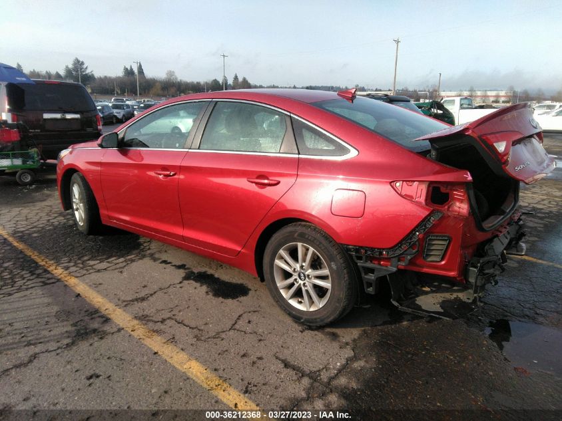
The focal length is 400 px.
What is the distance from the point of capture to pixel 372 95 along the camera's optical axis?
15.4 m

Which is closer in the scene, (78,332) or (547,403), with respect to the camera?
(547,403)

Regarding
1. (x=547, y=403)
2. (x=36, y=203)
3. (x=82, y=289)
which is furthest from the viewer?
(x=36, y=203)

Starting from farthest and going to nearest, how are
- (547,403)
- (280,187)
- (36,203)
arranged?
(36,203)
(280,187)
(547,403)

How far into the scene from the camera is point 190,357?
2563mm

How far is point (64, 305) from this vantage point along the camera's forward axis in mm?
3207

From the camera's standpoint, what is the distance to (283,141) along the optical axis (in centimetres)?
295

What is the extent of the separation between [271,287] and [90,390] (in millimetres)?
1357

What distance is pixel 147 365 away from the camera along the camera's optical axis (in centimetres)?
248

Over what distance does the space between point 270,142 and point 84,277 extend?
87.5 inches

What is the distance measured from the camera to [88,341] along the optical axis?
2726 millimetres

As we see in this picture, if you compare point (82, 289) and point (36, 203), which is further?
point (36, 203)

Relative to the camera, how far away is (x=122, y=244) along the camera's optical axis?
15.2 ft

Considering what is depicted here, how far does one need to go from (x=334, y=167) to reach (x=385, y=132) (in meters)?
0.53

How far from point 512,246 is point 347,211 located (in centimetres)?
154

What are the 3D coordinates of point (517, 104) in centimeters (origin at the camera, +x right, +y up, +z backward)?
(160, 72, -268)

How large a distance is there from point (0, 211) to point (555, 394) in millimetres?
7002

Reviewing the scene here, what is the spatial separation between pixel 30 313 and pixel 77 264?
3.25ft

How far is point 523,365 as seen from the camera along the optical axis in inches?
96.9

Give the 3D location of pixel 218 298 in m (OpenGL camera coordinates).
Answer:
(-0.52, -0.74, -3.35)

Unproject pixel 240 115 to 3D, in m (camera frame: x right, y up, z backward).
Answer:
(-0.33, 0.79, -3.29)

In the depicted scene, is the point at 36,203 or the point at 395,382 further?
the point at 36,203

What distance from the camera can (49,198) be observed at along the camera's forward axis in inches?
271
